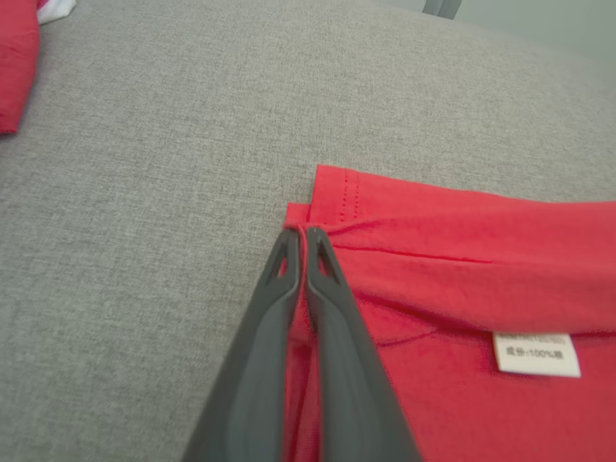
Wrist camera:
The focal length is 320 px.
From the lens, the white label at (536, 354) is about 112 millimeters away.
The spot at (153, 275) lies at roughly 113 millimeters from the camera.
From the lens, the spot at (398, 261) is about 118 millimeters away.
